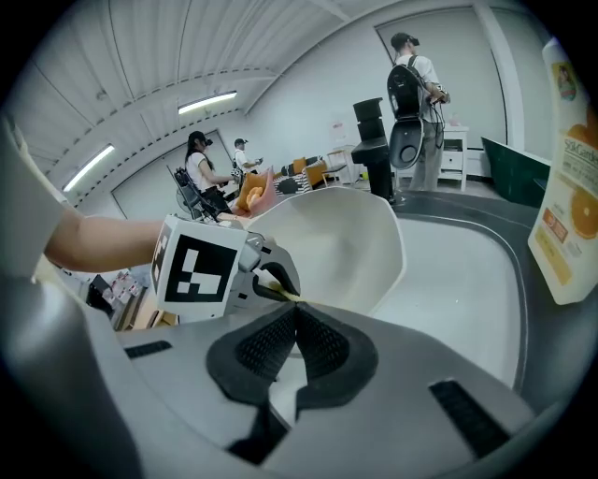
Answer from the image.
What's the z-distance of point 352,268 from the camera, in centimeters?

23.8 centimeters

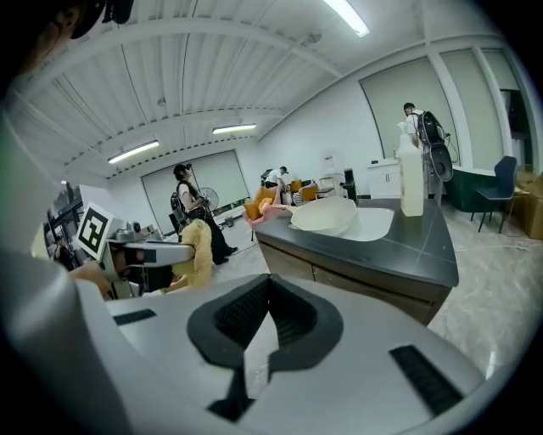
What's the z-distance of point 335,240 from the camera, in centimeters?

39.3 centimeters

